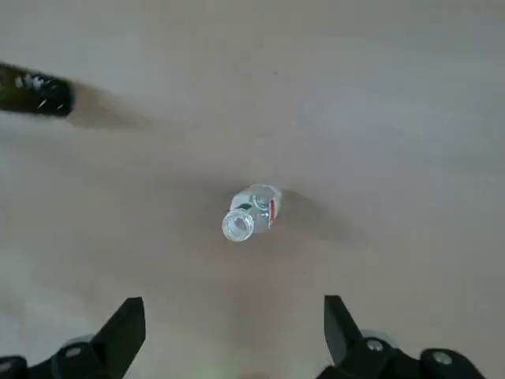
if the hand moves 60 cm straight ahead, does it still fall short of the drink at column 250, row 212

No.

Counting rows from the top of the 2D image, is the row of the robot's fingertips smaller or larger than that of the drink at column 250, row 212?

Larger.

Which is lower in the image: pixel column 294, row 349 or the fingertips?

Pixel column 294, row 349.

